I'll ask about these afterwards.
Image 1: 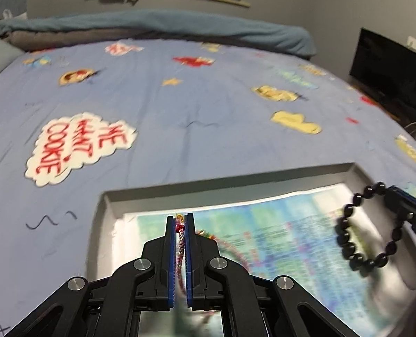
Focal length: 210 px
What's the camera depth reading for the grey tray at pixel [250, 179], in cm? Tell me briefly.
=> Close to 19.4 centimetres.
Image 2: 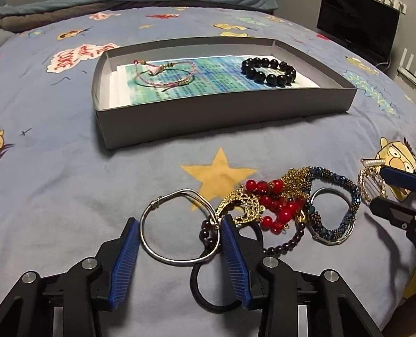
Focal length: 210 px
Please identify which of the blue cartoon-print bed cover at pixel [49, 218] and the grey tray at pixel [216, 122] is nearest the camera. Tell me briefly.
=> The blue cartoon-print bed cover is in front.
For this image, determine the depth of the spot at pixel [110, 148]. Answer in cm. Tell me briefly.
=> Close to 15.0 centimetres.
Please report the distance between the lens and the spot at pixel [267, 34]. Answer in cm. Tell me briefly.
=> Depth: 53.3 centimetres.
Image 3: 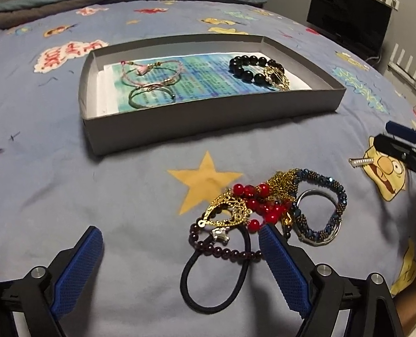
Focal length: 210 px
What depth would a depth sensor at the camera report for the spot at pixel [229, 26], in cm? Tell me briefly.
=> The spot at pixel [229, 26] sits about 49.3 centimetres away.
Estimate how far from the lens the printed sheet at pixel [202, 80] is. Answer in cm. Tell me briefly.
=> The printed sheet at pixel [202, 80] sits about 24.6 centimetres away.
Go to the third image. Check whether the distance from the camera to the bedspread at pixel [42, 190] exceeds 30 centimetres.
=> no
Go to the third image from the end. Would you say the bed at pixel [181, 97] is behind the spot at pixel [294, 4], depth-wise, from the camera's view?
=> no
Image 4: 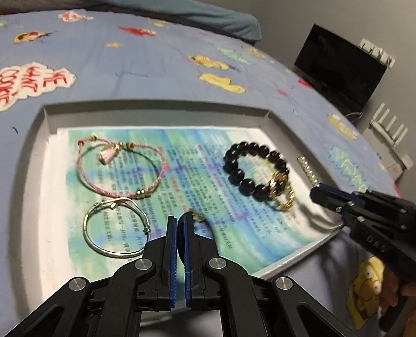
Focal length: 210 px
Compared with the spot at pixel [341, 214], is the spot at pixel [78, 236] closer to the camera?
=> yes
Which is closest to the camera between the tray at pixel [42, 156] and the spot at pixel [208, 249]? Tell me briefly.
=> I'd say the spot at pixel [208, 249].
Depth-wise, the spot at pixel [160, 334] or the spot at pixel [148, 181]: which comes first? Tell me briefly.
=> The spot at pixel [160, 334], I think.
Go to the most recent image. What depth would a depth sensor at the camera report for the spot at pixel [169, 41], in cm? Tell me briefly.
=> Somewhere near 55.9 centimetres.
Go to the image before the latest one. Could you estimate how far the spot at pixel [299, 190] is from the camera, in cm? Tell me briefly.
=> It's 16.3 centimetres away.
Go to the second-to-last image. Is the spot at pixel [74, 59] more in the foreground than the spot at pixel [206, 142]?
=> no
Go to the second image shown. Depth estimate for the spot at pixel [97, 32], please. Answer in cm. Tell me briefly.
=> Its depth is about 45.9 centimetres.
